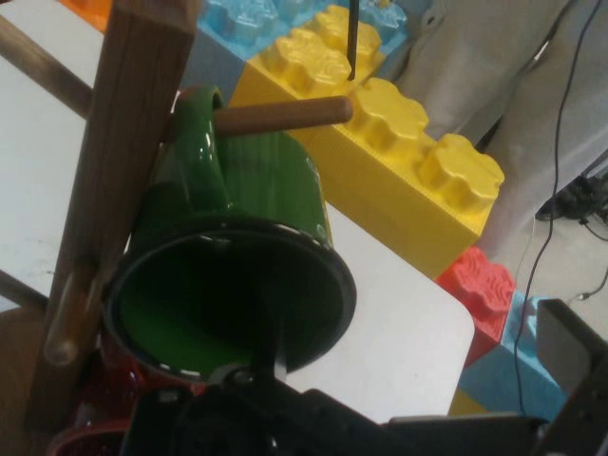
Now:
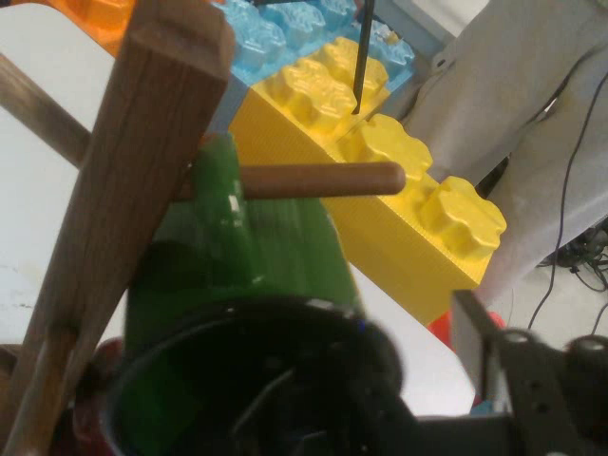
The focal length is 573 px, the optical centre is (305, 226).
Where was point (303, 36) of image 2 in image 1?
[295, 7]
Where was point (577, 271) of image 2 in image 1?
[586, 222]
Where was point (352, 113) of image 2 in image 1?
[348, 79]
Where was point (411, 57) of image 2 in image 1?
[404, 19]
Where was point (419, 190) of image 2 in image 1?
[417, 149]
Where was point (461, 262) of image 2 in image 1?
[461, 216]
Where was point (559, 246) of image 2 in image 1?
[556, 191]
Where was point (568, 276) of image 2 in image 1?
[577, 228]
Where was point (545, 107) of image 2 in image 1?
[536, 54]
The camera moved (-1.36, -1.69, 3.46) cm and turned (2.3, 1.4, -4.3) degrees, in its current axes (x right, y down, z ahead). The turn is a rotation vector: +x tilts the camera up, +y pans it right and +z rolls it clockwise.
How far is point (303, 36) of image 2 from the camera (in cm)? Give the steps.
Same point in image 1: (295, 7)
Lens distortion: small
Without the rotation = (295, 7) rotated by (-2.3, -1.4, 4.3) degrees = (297, 32)
Disparity in x = 297 - 303 = -6 px, too small to triangulate
Depth by eye ≈ 95.8 cm
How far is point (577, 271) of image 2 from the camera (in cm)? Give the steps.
Same point in image 1: (586, 222)
Lens distortion: small
Without the rotation = (586, 222) rotated by (-2.3, -1.4, 4.3) degrees = (568, 265)
Disparity in x = 568 - 577 = -9 px, too small to triangulate
Depth by eye ≈ 195.2 cm
